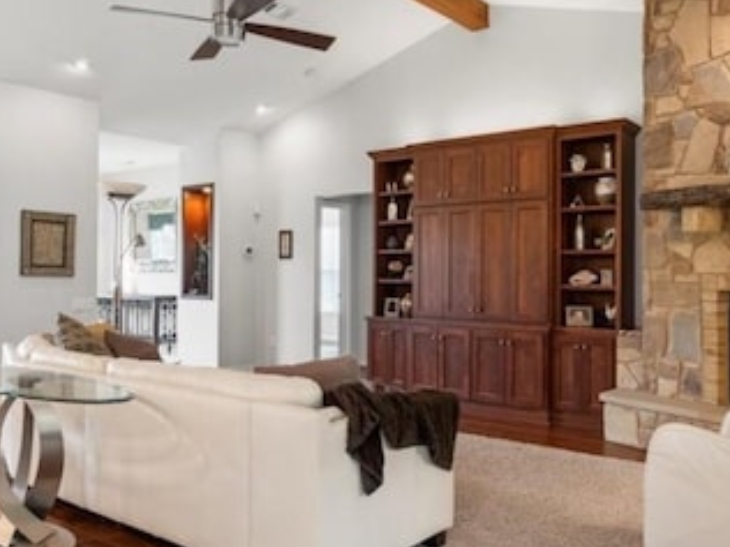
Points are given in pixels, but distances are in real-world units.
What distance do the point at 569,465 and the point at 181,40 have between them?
4703mm

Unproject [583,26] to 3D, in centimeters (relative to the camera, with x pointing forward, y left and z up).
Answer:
(621, -186, 212)

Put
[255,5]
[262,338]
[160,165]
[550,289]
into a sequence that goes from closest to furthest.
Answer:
[255,5], [550,289], [262,338], [160,165]

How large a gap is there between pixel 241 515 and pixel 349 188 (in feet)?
18.2

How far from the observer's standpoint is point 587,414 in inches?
229

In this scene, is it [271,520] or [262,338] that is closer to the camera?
[271,520]

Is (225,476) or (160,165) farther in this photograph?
(160,165)

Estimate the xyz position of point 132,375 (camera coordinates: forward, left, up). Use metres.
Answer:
(3.26, 1.07, -0.47)

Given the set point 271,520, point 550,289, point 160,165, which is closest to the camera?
point 271,520

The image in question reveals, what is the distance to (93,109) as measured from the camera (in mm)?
7090

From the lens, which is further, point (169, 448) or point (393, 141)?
point (393, 141)

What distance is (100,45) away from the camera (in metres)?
6.04

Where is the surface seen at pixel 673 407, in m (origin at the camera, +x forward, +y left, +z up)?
(5.06, -2.13, -0.93)

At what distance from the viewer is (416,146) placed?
6829mm

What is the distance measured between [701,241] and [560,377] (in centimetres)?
153

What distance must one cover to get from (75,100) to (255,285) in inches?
121

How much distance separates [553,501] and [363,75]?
5.29 metres

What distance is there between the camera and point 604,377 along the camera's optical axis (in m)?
5.77

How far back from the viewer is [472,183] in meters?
6.46

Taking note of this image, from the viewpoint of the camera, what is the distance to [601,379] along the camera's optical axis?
5778 mm

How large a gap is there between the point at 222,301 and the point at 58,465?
213 inches

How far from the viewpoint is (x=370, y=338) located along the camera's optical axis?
279 inches

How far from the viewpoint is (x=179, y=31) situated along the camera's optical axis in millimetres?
6112
